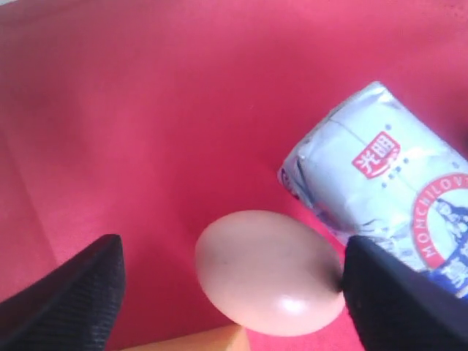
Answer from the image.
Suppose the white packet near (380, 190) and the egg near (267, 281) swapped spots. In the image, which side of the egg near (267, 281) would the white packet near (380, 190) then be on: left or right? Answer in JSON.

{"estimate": "left"}

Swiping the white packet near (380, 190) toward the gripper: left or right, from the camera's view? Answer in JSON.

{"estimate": "left"}

